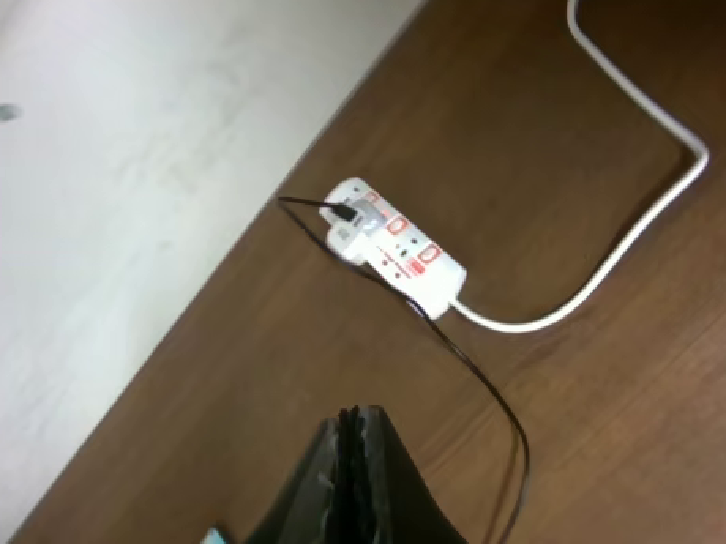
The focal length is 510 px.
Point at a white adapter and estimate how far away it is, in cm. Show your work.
Pixel: (377, 238)
Edge pixels: (374, 268), (412, 224)
Size in the image = √((412 − 374)² + (268 − 224)²) = 58 px
Actual size ≈ 6.4 cm
Distance = focal length × actual size / size in the image = 510 × 6.4 / 58 = 56.3 cm
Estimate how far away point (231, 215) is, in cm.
70.3
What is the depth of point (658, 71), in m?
0.490
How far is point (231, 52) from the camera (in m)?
0.562
